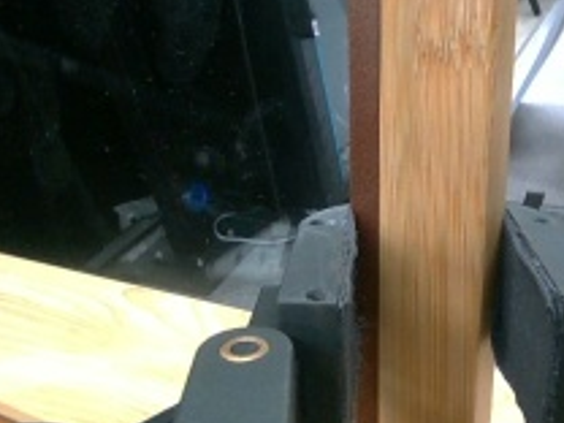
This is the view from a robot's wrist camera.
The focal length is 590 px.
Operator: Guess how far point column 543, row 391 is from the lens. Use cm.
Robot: 7.1cm.
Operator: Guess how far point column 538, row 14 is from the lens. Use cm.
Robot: 263.9cm.
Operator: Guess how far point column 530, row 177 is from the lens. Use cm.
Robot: 157.1cm.
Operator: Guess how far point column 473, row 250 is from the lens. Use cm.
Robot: 8.5cm.
